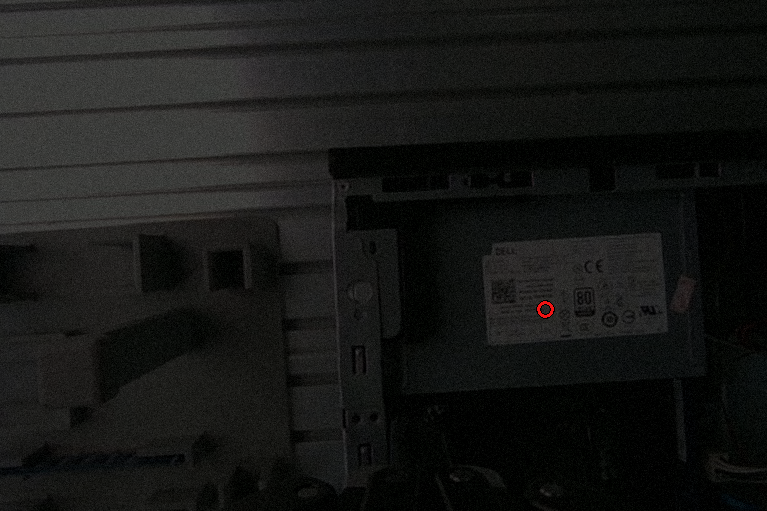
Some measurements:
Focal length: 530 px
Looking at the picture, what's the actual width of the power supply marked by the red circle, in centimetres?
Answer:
7.8 cm.
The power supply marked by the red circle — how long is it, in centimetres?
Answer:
11.9 cm.
